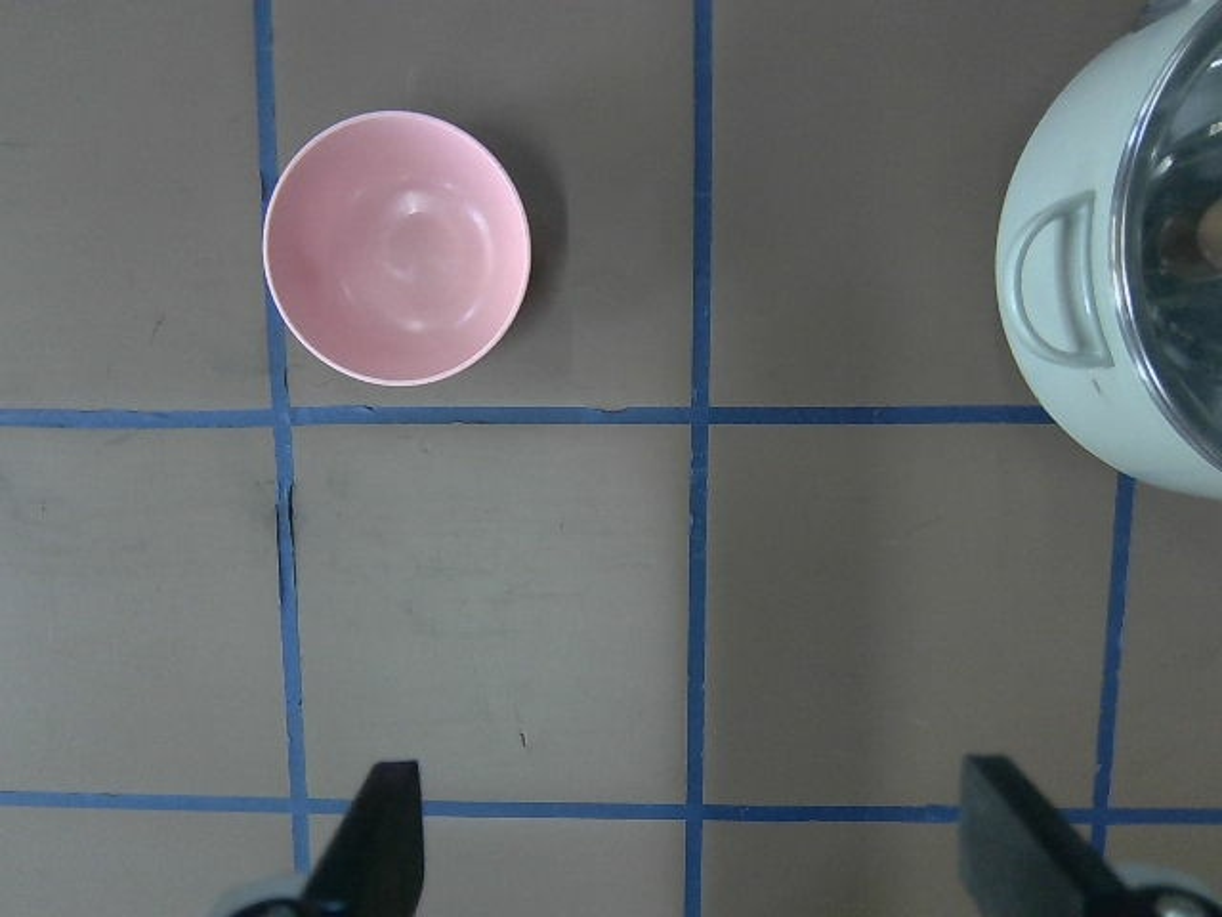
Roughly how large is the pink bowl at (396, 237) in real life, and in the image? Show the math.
Real size ≈ 13.3 cm
Opposite edges: (397, 111), (397, 384)
Apparent size = 384 − 111 = 273 px
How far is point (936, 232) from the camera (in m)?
0.481
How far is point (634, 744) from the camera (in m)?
0.524
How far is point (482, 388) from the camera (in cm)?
50.1
